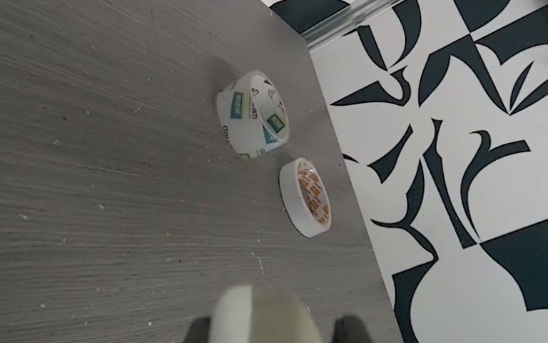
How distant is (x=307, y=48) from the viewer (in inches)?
38.13

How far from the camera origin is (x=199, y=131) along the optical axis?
0.501 metres

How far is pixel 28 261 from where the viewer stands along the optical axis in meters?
0.292

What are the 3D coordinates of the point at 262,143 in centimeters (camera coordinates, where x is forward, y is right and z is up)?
(53.6, -1.2, 3.4)

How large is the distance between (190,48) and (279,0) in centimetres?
40.7

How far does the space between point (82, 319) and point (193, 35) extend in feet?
1.121

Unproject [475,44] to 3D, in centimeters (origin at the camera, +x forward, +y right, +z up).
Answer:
(86.2, 37.4, 22.3)

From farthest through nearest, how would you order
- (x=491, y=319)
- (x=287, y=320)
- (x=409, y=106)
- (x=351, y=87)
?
1. (x=351, y=87)
2. (x=409, y=106)
3. (x=491, y=319)
4. (x=287, y=320)

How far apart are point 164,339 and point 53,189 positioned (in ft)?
0.422

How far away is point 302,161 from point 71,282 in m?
0.383

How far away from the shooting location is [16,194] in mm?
297

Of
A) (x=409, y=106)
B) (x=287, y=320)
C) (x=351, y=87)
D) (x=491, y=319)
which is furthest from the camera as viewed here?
(x=351, y=87)

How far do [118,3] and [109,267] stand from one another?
9.47 inches

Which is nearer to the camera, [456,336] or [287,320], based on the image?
[287,320]

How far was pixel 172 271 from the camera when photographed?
1.303 ft

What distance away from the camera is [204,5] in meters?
0.614

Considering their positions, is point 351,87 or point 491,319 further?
point 351,87

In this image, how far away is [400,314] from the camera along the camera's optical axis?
87.9 cm

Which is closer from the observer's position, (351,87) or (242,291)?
(242,291)

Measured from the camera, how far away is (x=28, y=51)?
33.6 centimetres

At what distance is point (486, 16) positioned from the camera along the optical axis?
0.858 metres

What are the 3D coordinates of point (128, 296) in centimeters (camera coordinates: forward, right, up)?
(35.0, -10.0, -7.6)

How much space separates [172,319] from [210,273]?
6.4cm
